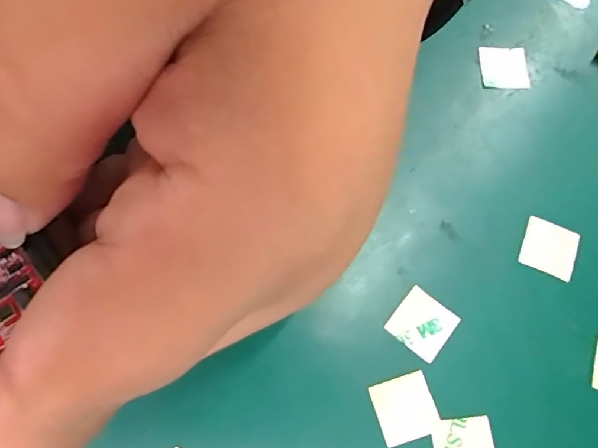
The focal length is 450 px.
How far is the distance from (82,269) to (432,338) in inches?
3.76

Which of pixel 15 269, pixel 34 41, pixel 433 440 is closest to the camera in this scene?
pixel 34 41

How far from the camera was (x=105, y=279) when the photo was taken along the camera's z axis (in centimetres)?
6.0

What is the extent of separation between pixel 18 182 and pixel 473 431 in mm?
119

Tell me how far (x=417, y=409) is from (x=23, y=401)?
0.094m

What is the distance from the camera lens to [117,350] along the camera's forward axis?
0.195ft

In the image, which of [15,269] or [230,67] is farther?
[15,269]

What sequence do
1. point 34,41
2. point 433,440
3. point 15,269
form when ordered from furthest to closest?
point 433,440 → point 15,269 → point 34,41

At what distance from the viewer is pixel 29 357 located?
0.198ft

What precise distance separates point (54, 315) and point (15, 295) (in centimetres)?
3.0

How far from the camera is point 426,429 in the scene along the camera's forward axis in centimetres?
11.9

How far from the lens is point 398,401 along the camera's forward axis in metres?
0.120

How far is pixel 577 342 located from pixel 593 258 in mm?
26

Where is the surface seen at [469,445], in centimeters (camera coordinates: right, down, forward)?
(4.4, 5.7, 11.9)

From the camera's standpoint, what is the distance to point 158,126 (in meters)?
0.063

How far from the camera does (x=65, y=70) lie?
5.8cm

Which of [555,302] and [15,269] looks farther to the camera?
[555,302]

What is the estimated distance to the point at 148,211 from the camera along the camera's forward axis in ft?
0.194

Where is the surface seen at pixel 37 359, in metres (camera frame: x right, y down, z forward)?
(-0.035, 0.018, 0.060)

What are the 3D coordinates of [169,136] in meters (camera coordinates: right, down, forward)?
(-0.018, -0.012, 0.061)

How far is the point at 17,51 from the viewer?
0.186ft

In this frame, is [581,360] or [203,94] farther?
[581,360]
